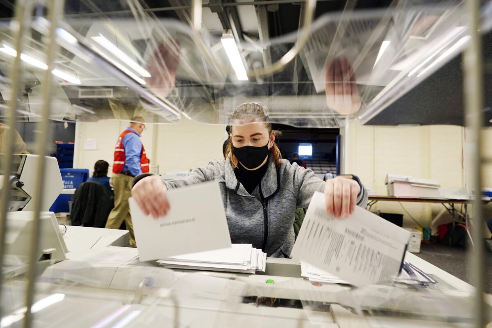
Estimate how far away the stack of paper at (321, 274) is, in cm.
58.3
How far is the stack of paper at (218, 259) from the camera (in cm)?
65.5
